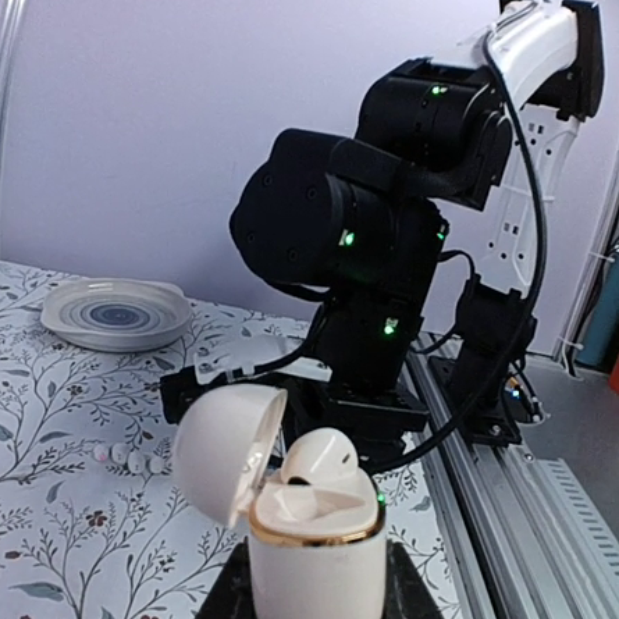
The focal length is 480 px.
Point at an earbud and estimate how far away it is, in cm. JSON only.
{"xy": [323, 455], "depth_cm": 8.6}
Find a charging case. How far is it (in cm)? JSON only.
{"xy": [316, 541], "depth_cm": 6.1}
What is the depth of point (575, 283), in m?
0.718
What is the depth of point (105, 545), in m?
0.248
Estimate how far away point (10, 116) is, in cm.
62.3
